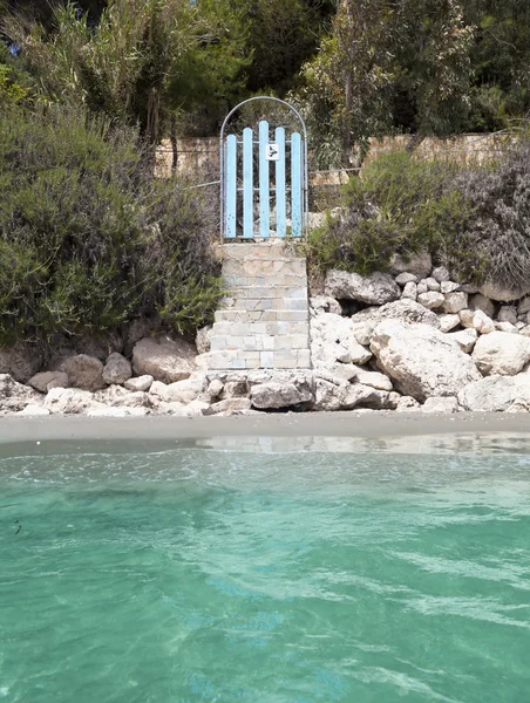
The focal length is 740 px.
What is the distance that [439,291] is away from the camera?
9.51 meters

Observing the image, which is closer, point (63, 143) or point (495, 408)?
point (495, 408)

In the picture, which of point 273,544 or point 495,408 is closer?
point 273,544

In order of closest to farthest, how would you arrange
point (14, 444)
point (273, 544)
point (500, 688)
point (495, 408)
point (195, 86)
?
point (500, 688) → point (273, 544) → point (14, 444) → point (495, 408) → point (195, 86)

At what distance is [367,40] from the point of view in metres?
12.7

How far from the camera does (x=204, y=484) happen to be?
4480 mm

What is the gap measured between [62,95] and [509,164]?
6.84 m

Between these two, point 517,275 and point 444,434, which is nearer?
point 444,434

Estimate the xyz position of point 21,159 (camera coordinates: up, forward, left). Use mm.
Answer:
(2386, 9156, 3028)

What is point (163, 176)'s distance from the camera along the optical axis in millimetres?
11617

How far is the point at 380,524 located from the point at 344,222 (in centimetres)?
678

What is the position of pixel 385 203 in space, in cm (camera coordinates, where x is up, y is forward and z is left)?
(196, 973, -159)

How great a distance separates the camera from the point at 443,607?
8.70ft

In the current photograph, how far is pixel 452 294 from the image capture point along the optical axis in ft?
30.8

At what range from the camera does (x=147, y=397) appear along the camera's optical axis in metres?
7.87

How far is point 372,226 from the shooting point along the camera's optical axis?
9.45m

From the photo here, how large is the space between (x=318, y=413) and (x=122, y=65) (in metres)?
6.96

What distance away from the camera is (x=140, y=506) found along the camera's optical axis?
157 inches

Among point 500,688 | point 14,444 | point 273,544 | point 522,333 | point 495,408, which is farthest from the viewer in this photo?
point 522,333

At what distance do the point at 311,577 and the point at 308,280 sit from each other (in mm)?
7116

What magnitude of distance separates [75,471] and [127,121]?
8.19 metres

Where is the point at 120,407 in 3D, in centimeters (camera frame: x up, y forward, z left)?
(-58, 762, 150)

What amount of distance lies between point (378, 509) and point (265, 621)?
1405mm
